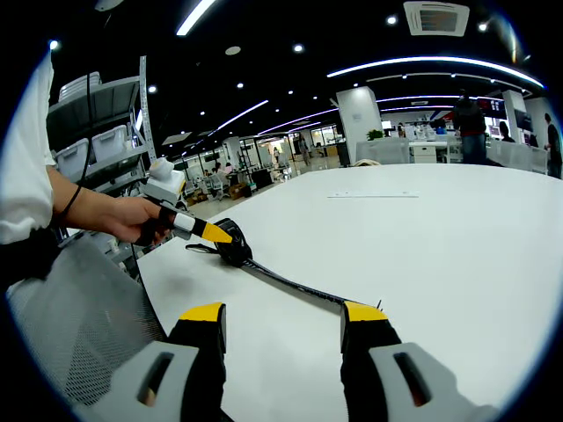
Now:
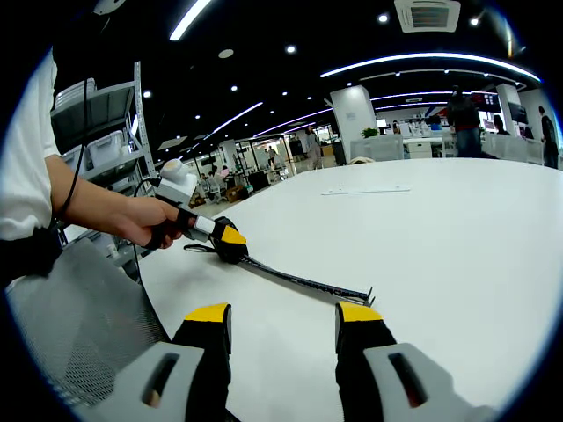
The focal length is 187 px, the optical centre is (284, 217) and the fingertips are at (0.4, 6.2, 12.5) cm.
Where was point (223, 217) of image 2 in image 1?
[228, 219]
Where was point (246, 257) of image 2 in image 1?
[250, 260]
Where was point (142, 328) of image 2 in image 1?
[142, 328]
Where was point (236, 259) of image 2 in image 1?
[239, 262]
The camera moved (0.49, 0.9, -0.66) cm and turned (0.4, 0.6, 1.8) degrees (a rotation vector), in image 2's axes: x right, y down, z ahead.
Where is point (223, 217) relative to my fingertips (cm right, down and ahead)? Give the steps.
Same point in image 1: (228, 219)
Lens distortion: small
With the camera's turn undone = (228, 219) rotated by (-0.4, -0.6, -1.8) degrees = (226, 222)
Shift in y = 222 - 217 = 5 px, too small to triangulate
Estimated depth ≈ 35.4 cm
Right of the camera ≈ -11.8 cm
Down from the camera ≈ 0.0 cm
Offset = (right, down, depth) - fingertips = (-11.8, 0.0, 35.4) - (0.4, 6.2, 12.5) = (-12.2, -6.2, 22.9) cm
If I closed now, would that point be between the fingertips? no
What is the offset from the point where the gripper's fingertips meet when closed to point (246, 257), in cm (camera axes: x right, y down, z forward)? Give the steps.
Same point in image 1: (250, 260)
Lens distortion: small
With the camera's turn undone = (250, 260) rotated by (-0.4, -0.6, -1.8) degrees = (249, 263)
Shift in y = 263 - 257 = 6 px, too small to triangulate
Estimated depth ≈ 33.8 cm
Right of the camera ≈ -7.0 cm
Down from the camera ≈ 7.4 cm
Offset = (right, down, depth) - fingertips = (-7.0, 7.4, 33.8) - (0.4, 6.2, 12.5) = (-7.4, 1.2, 21.3) cm
If I closed now, would that point be between the fingertips? no
